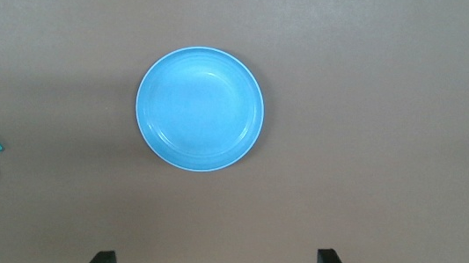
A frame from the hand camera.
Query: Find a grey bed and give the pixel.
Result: This photo doesn't show any grey bed.
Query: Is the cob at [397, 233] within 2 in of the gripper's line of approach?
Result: I can't tell, because I don't see any cob.
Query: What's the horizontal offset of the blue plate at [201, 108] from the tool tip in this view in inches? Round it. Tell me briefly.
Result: Should be 2 in to the left.
